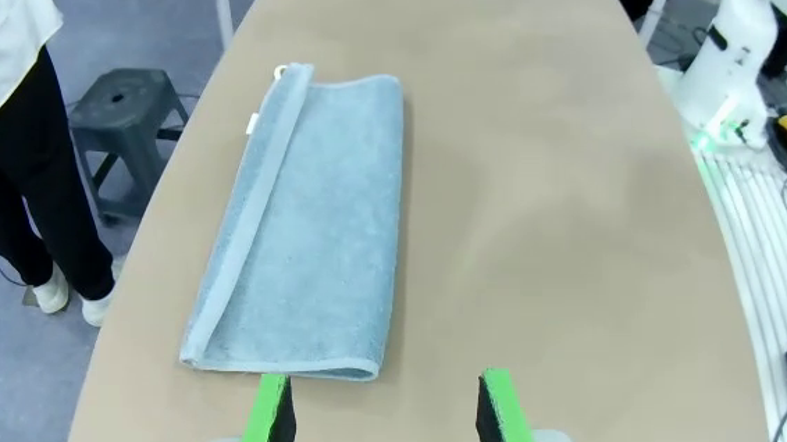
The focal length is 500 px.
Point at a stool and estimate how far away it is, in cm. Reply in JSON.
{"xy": [116, 120], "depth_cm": 117.5}
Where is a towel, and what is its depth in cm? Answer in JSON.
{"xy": [295, 293], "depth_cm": 40.5}
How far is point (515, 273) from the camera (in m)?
0.429
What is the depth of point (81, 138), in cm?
120.5
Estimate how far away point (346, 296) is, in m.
0.402
